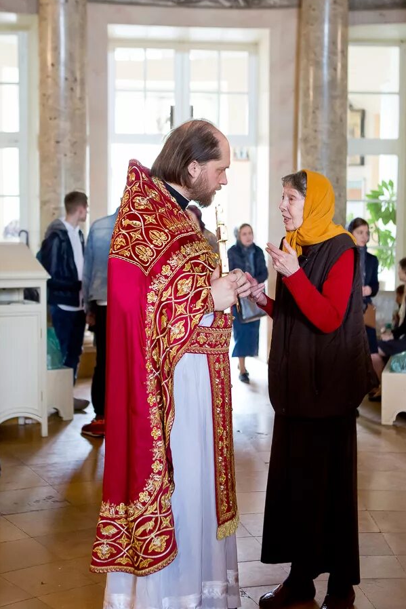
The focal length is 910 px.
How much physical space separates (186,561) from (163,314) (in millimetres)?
894

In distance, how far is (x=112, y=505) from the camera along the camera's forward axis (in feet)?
10.4

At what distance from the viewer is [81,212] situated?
7909 millimetres

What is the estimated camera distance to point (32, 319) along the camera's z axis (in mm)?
6811

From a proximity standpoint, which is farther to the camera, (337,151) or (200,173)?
(337,151)

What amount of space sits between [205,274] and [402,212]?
30.8ft

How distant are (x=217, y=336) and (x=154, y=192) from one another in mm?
565

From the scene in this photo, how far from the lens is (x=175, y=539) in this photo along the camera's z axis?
3.19 m

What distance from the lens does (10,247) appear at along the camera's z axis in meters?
7.42

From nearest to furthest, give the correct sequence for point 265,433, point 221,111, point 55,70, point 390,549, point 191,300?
point 191,300, point 390,549, point 265,433, point 55,70, point 221,111

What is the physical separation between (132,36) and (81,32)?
1.37m

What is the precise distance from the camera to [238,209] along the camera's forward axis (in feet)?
40.8

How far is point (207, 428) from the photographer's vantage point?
3281 mm

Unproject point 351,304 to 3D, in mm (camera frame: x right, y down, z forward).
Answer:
(585, 1, 3576)

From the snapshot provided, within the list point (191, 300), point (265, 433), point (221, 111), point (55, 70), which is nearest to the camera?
point (191, 300)

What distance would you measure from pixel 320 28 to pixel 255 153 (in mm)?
2027

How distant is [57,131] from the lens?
10318 mm

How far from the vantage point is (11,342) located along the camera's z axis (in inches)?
266

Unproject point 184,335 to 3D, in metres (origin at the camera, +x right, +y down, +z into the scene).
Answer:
(-0.06, 0.11, 3.11)

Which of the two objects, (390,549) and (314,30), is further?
(314,30)

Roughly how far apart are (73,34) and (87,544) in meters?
7.17

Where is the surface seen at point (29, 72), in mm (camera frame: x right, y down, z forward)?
(-2214, -2961, 11553)

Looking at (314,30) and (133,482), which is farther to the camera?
(314,30)
